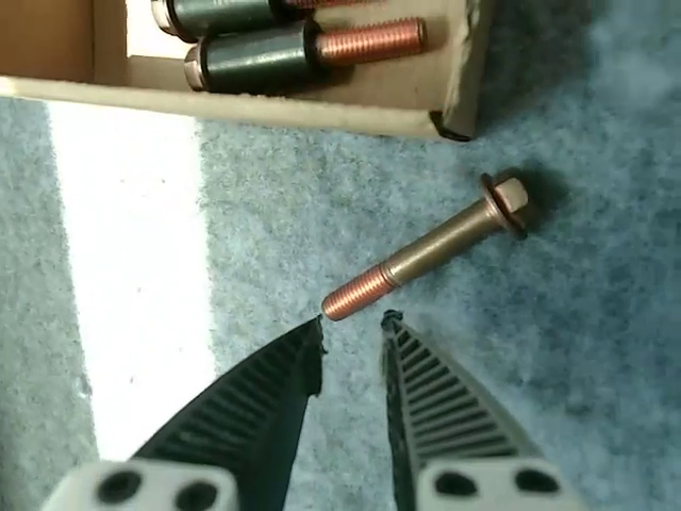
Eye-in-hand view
When you look at this picture and think about how far things are from the camera, which would you say is nearer, point column 508, row 487 or point column 96, row 38?
point column 508, row 487
What's the camera depth reading for point column 310, row 368?
5 inches
Point column 511, row 418 or point column 89, row 262, which one's closer?
point column 511, row 418
how far between point column 443, row 68 and point column 611, row 386
4 inches
How far is point column 611, row 386 from me, looking through this camera?
5 inches
Report the depth value at point column 443, row 68.
5 inches
Say how far point column 89, row 262 is from point column 508, row 487.
8 inches
